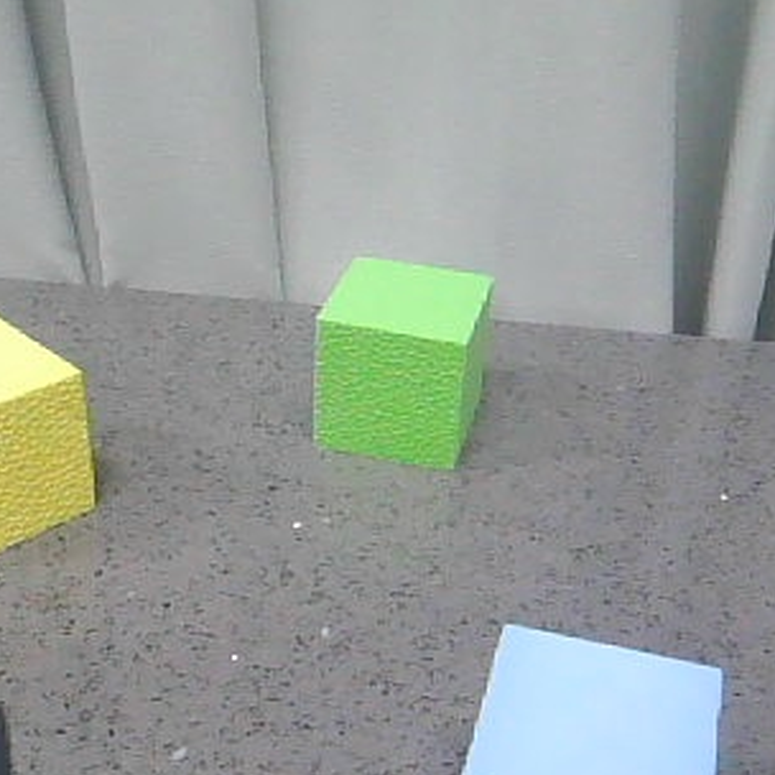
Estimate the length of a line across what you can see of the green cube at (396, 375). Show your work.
Physical size ≈ 8.2 cm
Edge pixels: (384, 456), (413, 265)
Apparent size = √((413 − 384)² + (456 − 265)²) = 193 px
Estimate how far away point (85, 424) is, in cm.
45.4
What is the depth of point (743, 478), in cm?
52.8
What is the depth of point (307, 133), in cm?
58.9
